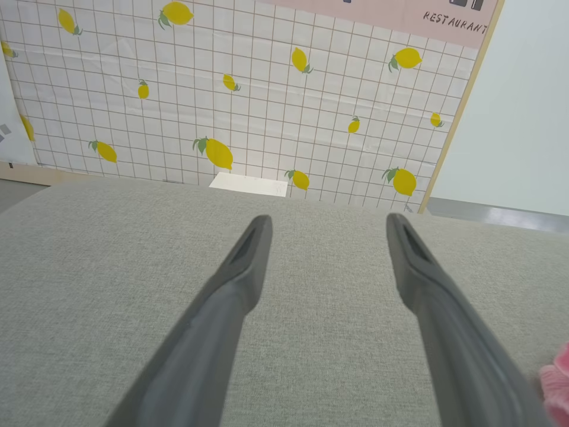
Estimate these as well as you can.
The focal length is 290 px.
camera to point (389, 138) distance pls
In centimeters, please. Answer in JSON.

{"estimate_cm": 82.1}

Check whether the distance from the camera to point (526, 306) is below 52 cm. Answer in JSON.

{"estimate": true}

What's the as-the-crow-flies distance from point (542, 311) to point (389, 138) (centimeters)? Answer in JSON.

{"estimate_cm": 65.4}

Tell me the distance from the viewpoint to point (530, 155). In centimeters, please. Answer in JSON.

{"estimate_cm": 95.6}

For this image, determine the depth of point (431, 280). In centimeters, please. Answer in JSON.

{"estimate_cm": 7.3}

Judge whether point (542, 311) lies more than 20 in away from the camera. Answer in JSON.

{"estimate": false}

